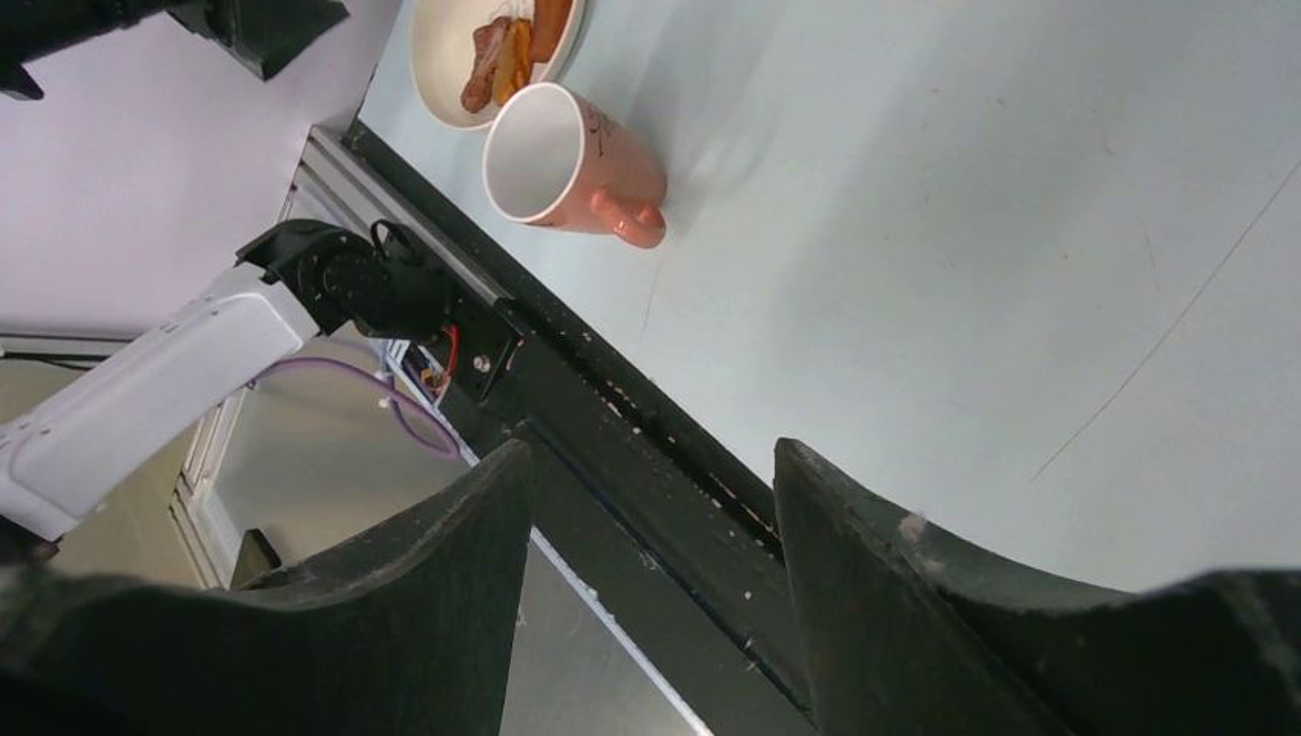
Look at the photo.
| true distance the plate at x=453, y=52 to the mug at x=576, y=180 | 11.9in. |
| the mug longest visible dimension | 4.5in. |
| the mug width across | 2.8in. |
